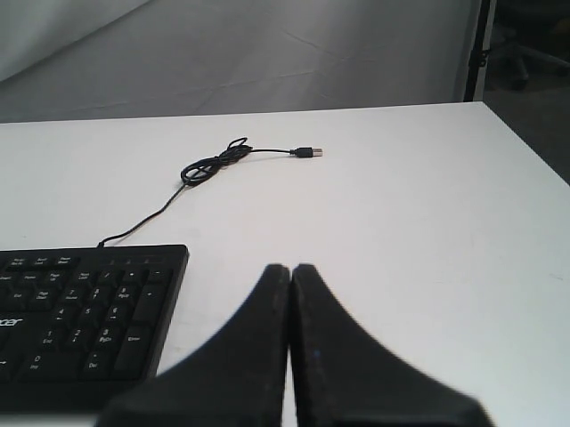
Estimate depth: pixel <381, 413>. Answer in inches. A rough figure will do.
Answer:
2 in, roughly.
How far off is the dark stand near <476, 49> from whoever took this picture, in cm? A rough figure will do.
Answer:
90 cm from the camera.
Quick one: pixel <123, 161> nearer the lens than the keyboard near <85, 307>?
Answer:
Nope
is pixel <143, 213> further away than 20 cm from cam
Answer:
Yep
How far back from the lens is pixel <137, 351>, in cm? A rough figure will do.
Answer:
I'd estimate 28 cm.
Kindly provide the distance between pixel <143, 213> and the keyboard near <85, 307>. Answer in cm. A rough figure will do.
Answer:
Roughly 15 cm in a straight line.
